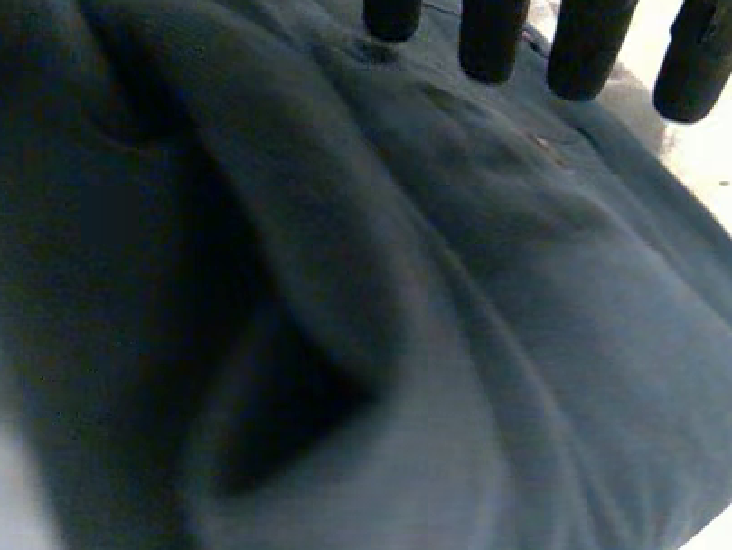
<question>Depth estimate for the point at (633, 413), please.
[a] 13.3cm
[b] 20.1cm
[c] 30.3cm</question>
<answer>[a] 13.3cm</answer>
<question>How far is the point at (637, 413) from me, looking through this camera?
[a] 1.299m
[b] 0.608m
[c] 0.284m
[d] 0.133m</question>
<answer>[d] 0.133m</answer>
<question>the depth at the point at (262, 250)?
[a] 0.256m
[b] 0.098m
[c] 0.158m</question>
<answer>[b] 0.098m</answer>
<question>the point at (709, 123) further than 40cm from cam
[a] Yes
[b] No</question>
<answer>[a] Yes</answer>
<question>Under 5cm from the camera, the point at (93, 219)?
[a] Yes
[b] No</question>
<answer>[b] No</answer>
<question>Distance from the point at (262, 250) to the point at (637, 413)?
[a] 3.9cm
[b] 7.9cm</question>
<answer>[b] 7.9cm</answer>
